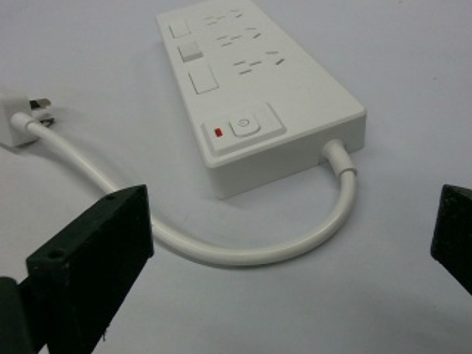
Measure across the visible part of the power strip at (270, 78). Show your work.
Real size ≈ 8.3 cm
Edge pixels: (187, 108), (316, 63)
Size in pixels = √((316 - 187)² + (108 - 63)²) = 137 px
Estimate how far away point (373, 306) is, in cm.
12.2
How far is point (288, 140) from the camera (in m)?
0.157
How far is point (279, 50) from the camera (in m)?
0.213
